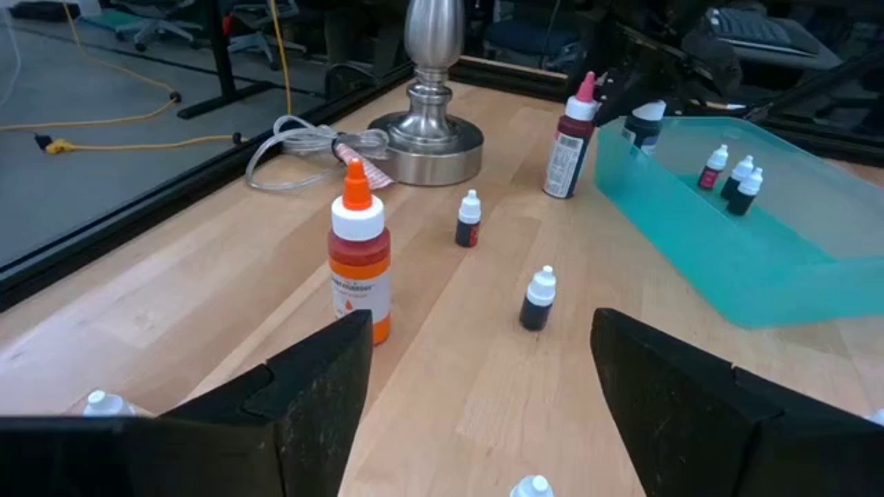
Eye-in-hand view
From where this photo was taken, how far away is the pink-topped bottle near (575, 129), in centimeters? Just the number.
41.2

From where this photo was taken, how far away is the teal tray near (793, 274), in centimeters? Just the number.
28.7

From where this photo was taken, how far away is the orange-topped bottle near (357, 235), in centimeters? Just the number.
23.3

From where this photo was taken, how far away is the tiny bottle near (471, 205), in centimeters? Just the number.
35.8

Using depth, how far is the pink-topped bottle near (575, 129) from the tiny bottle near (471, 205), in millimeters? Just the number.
136

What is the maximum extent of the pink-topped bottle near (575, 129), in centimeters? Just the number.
11.9

